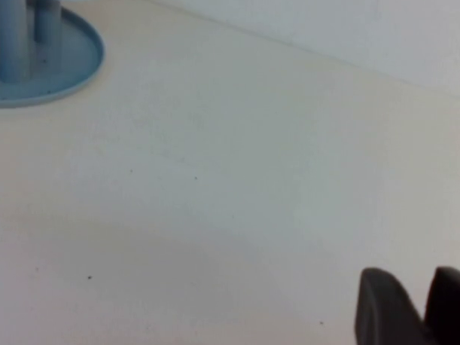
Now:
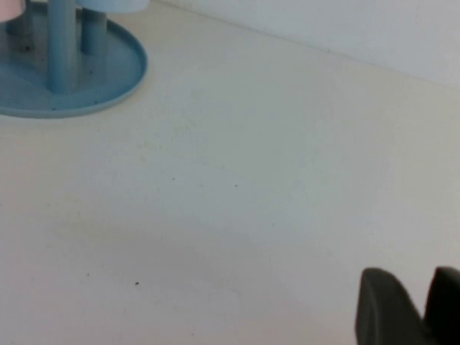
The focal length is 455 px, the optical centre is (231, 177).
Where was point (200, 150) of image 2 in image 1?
[158, 142]
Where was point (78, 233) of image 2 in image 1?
[29, 227]
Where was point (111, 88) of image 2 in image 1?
[66, 78]
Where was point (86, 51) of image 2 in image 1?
[39, 39]
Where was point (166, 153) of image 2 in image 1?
[122, 145]
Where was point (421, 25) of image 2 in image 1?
[379, 19]
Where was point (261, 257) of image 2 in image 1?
[219, 249]
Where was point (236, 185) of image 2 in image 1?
[194, 177]
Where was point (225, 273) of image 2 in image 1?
[182, 266]
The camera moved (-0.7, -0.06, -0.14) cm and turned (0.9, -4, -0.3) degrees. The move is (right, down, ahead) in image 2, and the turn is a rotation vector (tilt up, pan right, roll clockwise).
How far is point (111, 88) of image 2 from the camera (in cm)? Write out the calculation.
Same point in image 1: (66, 78)
Lens distortion: small
With the camera's turn undone = (66, 78) rotated by (-0.9, 4, 0.3) degrees = (102, 87)
Shift in x = 102 - 111 = -9 px, too small to triangulate
Depth by eye: about 39.7 cm
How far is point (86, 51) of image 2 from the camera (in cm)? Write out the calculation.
Same point in image 1: (39, 39)
Lens distortion: small
With the camera's turn undone = (39, 39) rotated by (-0.9, 4, 0.3) degrees = (77, 49)
Shift in x = 77 - 86 = -9 px, too small to triangulate
Depth by eye: about 41.9 cm
